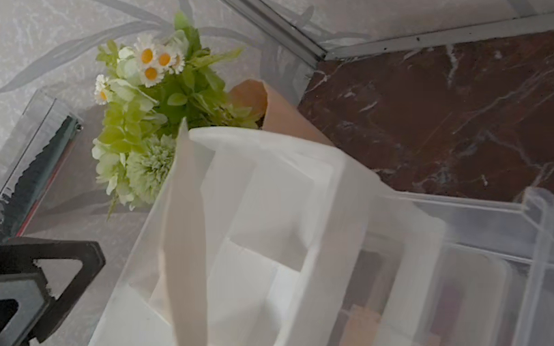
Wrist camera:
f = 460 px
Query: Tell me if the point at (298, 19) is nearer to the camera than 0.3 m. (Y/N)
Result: N
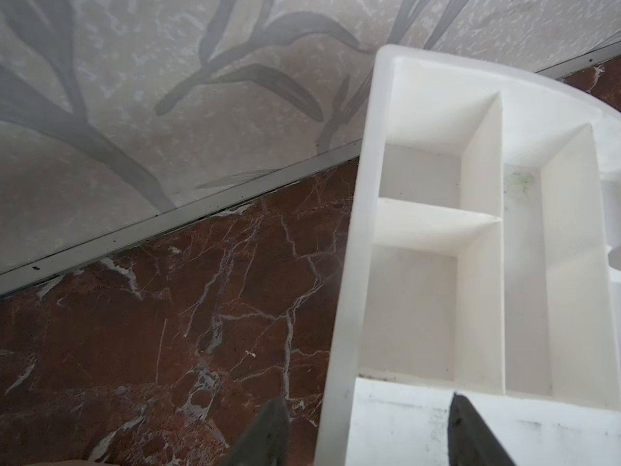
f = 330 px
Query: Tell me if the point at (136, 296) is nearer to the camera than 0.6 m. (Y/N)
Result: Y
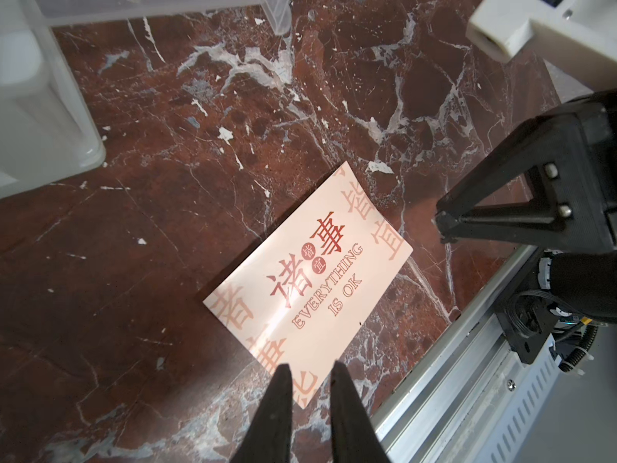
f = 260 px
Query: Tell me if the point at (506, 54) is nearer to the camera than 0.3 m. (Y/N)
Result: Y
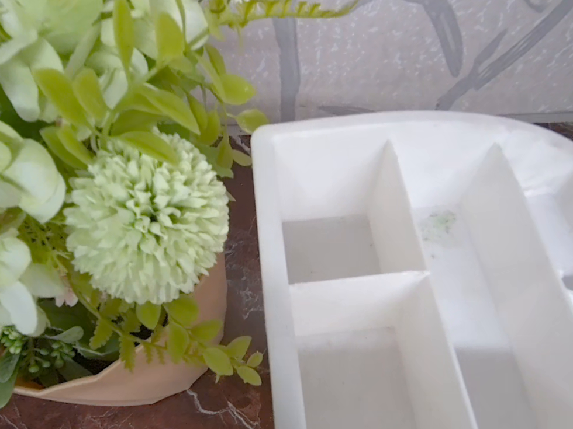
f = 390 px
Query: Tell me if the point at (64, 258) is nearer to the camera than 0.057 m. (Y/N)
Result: N
